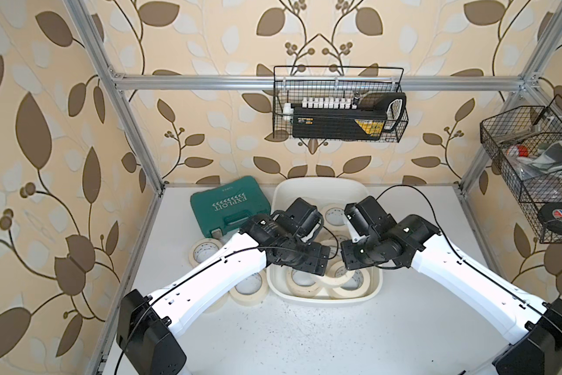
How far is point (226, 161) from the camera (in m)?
1.179
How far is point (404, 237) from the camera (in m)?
0.534
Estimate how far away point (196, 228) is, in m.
1.081
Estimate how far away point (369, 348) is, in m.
0.855
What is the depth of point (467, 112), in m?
1.034
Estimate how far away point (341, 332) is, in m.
0.880
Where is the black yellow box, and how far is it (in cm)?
(376, 115), 84.9 cm
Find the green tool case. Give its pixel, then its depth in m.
(212, 209), 1.106 m
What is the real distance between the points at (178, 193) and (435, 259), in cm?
99.5
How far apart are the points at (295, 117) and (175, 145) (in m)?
0.510
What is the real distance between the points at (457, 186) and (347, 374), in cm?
85.1
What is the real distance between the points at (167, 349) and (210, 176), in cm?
89.4
